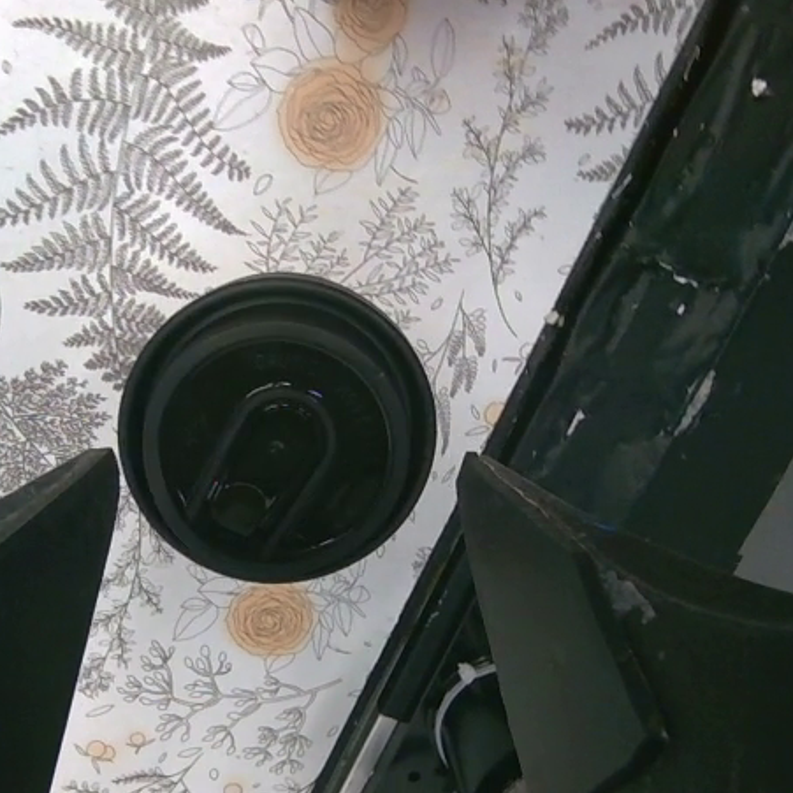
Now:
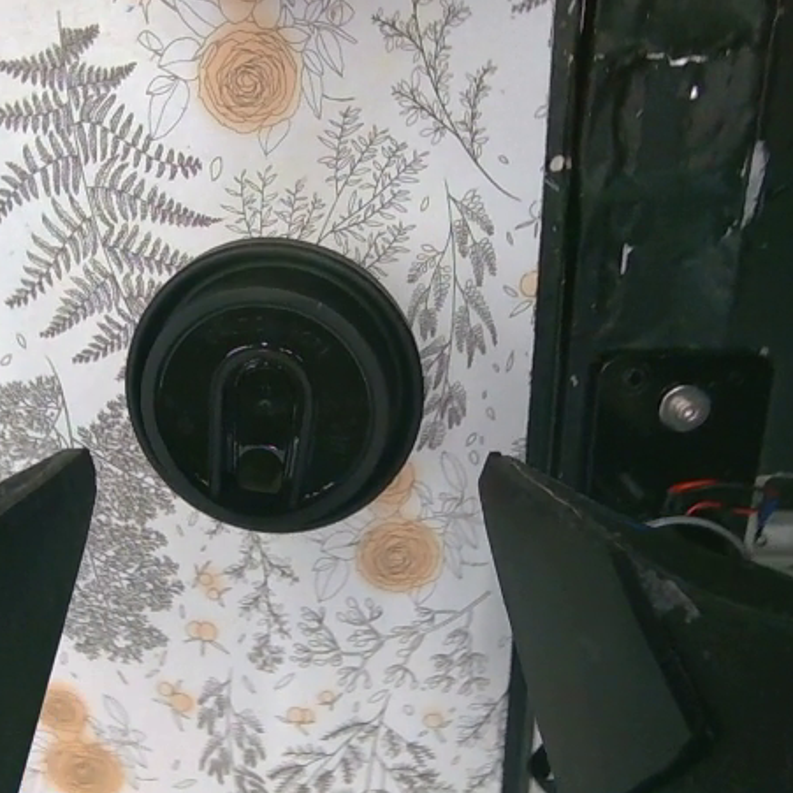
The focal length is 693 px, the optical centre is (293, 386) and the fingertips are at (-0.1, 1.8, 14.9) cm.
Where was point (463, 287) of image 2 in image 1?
[437, 392]
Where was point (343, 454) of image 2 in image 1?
[337, 522]
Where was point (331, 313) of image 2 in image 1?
[386, 385]
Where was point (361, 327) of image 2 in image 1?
[405, 408]
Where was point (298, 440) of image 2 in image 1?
[296, 493]
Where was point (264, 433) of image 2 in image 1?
[261, 473]
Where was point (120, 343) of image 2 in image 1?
[85, 309]
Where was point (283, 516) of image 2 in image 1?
[247, 562]
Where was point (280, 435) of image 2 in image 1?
[276, 481]
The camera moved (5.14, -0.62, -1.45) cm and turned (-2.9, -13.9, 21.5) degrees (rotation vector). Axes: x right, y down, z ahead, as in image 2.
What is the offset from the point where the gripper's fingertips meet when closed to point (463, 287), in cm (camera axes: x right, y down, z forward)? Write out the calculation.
In image 1: (437, 392)
Lens distortion: small
Without the rotation = (437, 392) rotated by (2.9, 13.9, -21.5) degrees = (606, 266)
Shift in x = 606 − 463 = 143 px
Pixels from centre = 606 − 293 = 313 px
Depth = (focal length × move right − pixels from centre × move ahead) ÷ shift = (693 × 5.14 − 313 × (-1.45)) ÷ 143 = (3562.02 − (-453.85)) ÷ 143 = 4015.87 ÷ 143 = 28.1 cm
Right of the camera = (x − centre x) × depth ÷ focal length = (463 − 293) × 28.1 ÷ 693 = 6.9 cm
Down from the camera = (y − centre y) × depth ÷ focal length = (287 − 386) × 28.1 ÷ 693 = -4.0 cm
From the fingertips = (right, down, depth) − fingertips = (6.9, -4.0, 28.1) − (-0.1, 1.8, 14.9) = (7.0, -5.8, 13.2) cm
Would the fingertips close on that exact spot? no
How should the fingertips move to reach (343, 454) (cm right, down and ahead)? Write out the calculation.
In image 1: (337, 522)
Lens distortion: small
Without the rotation = (337, 522) rotated by (2.9, 13.9, -21.5) degrees = (550, 434)
Shift in x = 550 − 343 = 207 px
Pixels from centre = 550 − 293 = 257 px
Depth = (focal length × move right − pixels from centre × move ahead) ÷ shift = (693 × 5.14 − 257 × (-1.45)) ÷ 207 = (3562.02 − (-372.65)) ÷ 207 = 3934.67 ÷ 207 = 19.0 cm
Right of the camera = (x − centre x) × depth ÷ focal length = (343 − 293) × 19.0 ÷ 693 = 1.4 cm
Down from the camera = (y − centre y) × depth ÷ focal length = (454 − 386) × 19.0 ÷ 693 = 1.9 cm
From the fingertips = (right, down, depth) − fingertips = (1.4, 1.9, 19.0) − (-0.1, 1.8, 14.9) = (1.5, 0.1, 4.1) cm
Would the fingertips close on that exact spot? no
